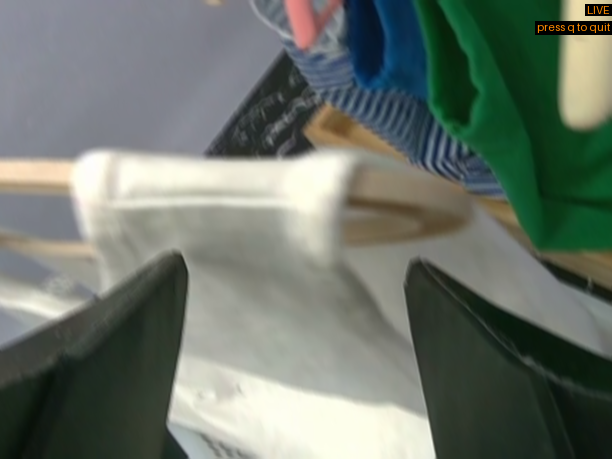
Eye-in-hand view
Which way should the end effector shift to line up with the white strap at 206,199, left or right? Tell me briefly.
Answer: Should be left.
